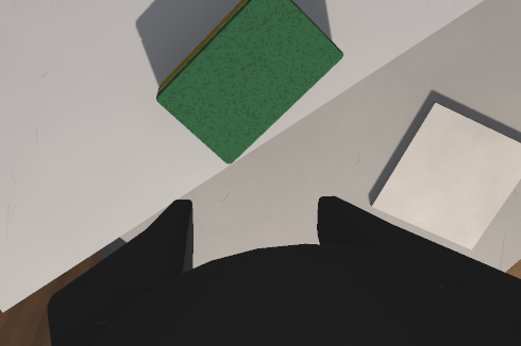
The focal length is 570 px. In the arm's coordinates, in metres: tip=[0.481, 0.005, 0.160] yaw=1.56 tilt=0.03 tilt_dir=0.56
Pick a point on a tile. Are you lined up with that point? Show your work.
Tile: pixel (453, 175)
Where the gripper would land: (220, 48)
Gap right in the image ~ 0.160 m
Gap up in the image ~ -0.097 m
Image right, in the arm's axes = (cos(yaw), sin(yaw)) = (cos(1.56), sin(1.56)) = (0.011, 1.000)
Image up, in the arm's axes = (-sin(yaw), cos(yaw)) = (-1.000, 0.011)
Move = gap right * image right + gap up * image up = 0.160 * (0.011, 1.000) + (-0.097) * (-1.000, 0.011) = (0.099, 0.159) m
Target = tip + move = (0.481, 0.005) + (0.099, 0.159) = (0.580, 0.164) m
Distance to move = sqrt(0.099**2 + 0.159**2) = 0.187 m
Lined up (within 0.02 m)? 0.187 >= 0.02, so no
